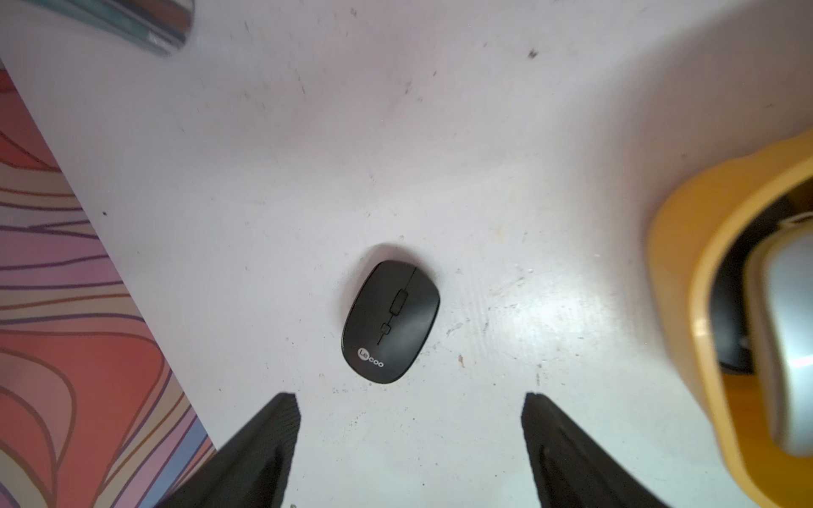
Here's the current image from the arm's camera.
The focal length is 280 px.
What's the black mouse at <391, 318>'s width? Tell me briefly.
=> I'd put it at 0.056 meters.
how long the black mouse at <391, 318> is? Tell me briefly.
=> 0.088 meters.
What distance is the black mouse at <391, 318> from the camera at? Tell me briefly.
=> Looks like 0.195 meters.
